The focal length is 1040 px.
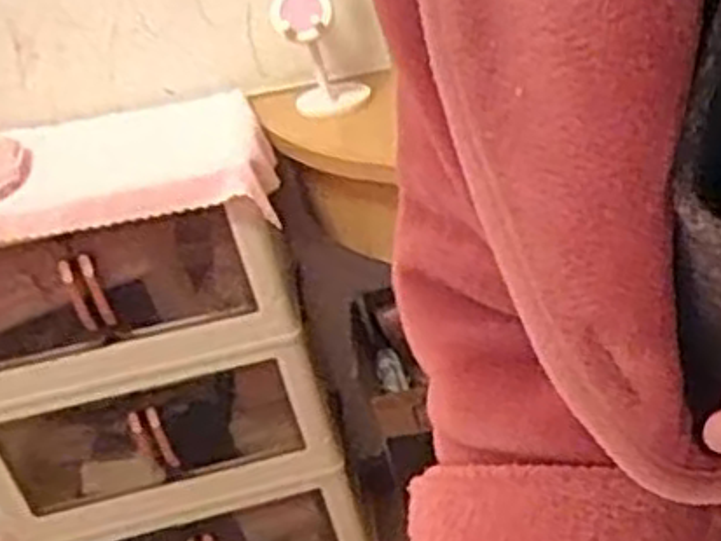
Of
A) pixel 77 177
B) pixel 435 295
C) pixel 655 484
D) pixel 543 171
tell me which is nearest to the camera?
pixel 543 171

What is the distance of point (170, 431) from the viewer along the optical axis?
1446 millimetres

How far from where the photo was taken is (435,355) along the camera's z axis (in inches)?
15.15

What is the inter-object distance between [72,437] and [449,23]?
4.351ft

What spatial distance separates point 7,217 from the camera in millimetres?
1285

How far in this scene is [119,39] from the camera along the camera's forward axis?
1392mm

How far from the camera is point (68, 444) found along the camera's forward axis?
57.93 inches

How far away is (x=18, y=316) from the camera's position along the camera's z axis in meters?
1.331

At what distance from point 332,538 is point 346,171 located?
0.538 meters

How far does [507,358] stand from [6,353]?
108.2 centimetres

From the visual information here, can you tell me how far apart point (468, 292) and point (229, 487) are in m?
1.157

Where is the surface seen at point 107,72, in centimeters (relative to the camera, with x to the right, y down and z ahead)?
(-28.9, -23.4, 141.9)

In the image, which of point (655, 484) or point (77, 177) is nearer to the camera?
point (655, 484)

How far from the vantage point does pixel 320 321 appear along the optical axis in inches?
60.44

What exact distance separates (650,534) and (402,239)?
0.144 metres

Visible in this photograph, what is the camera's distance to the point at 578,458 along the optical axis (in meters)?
0.356

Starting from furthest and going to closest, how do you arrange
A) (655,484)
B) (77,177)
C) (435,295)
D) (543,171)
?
(77,177), (435,295), (655,484), (543,171)

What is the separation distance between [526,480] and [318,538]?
1.201m

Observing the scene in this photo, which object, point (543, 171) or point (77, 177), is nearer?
point (543, 171)

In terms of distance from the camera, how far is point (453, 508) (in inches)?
14.48

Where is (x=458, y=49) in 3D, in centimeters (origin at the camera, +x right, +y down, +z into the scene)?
(2.3, -4.7, 23.4)

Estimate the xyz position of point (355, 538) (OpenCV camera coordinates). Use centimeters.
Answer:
(-0.3, 39.2, 153.2)
